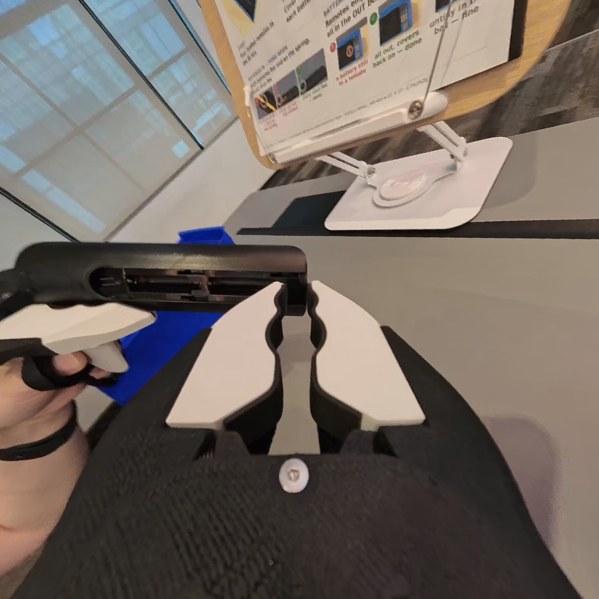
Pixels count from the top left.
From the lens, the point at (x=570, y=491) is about 13.9 centimetres away.
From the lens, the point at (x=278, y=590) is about 3.8 centimetres away.
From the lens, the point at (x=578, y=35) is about 159.2 centimetres away.
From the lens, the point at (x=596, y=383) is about 15.8 centimetres away.
